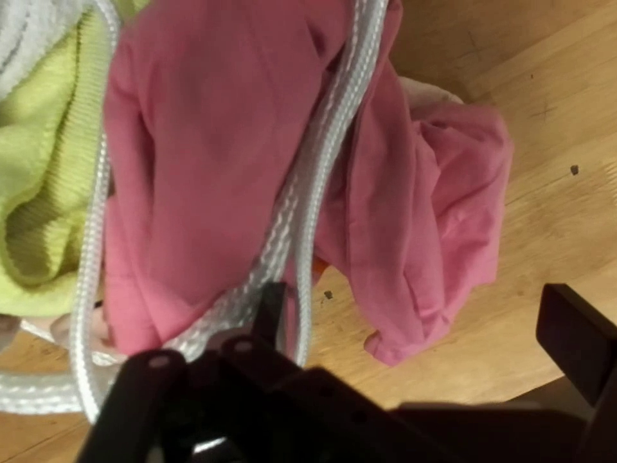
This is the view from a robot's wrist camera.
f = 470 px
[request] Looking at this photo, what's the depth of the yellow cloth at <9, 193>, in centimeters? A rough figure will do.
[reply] 14 centimeters
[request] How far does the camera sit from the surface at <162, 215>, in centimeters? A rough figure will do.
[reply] 13 centimeters
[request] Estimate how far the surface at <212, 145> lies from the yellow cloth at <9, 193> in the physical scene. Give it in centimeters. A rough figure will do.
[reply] 6 centimeters
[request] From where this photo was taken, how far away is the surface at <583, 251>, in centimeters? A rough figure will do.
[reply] 29 centimeters
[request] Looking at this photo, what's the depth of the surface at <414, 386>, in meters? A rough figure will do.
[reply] 0.34 meters
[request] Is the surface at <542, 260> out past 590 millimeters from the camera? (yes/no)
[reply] no
